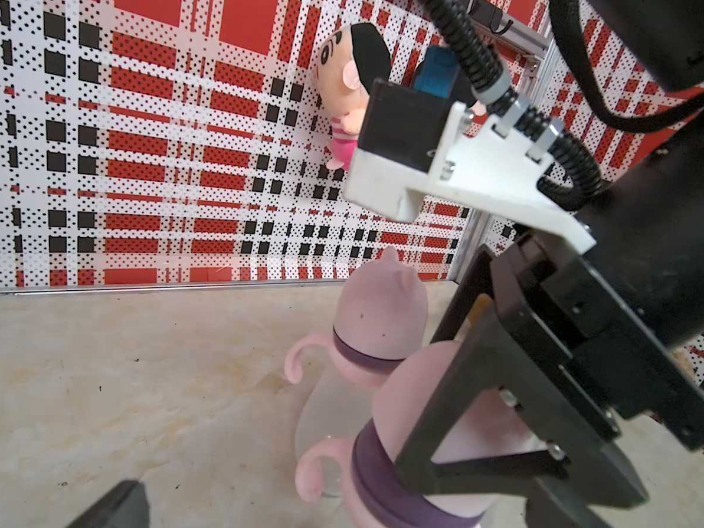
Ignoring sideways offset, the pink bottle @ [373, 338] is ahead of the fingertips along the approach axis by 16.1 cm.
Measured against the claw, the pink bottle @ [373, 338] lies right.
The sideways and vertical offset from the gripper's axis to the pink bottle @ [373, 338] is 2.7 cm right and 7.1 cm down.
